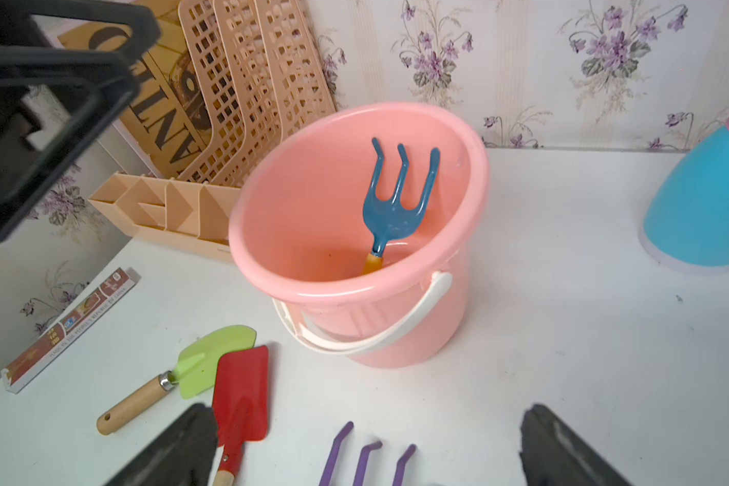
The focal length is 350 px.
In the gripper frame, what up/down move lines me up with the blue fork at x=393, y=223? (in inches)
It's 3.1 in down.
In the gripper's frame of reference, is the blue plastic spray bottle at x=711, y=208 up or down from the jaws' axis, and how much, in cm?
Move the gripper 3.8 cm down.
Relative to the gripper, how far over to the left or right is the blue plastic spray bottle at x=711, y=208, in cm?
I'd say 31.2 cm to the right.
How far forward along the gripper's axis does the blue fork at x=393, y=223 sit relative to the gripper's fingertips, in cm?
Approximately 27.3 cm.
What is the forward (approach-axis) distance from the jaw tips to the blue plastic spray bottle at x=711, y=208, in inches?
Close to 8.7 in.
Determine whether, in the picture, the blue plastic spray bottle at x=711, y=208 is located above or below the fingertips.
In the picture, the blue plastic spray bottle at x=711, y=208 is above the fingertips.
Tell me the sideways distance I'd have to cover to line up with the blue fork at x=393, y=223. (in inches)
Estimate: 1.3 in to the right.
